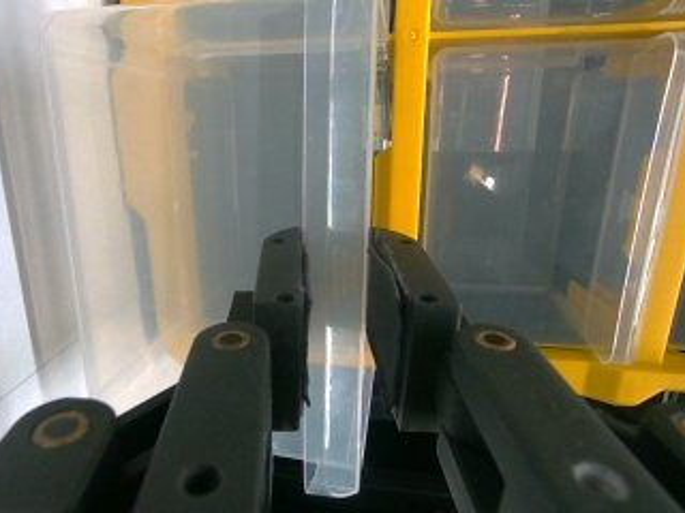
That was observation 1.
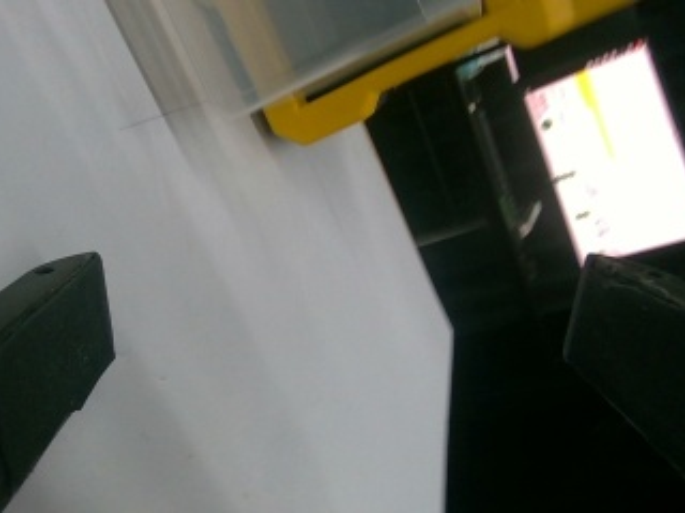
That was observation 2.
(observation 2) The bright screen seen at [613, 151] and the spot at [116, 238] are 174 centimetres apart.
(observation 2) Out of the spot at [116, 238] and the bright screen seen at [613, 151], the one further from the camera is the bright screen seen at [613, 151].
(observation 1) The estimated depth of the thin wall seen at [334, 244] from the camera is 9 centimetres.
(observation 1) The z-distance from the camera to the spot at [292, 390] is 8 centimetres.
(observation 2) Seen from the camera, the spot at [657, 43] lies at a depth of 157 centimetres.
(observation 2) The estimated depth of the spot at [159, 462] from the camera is 12 centimetres.
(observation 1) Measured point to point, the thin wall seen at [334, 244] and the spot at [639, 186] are 14 centimetres apart.
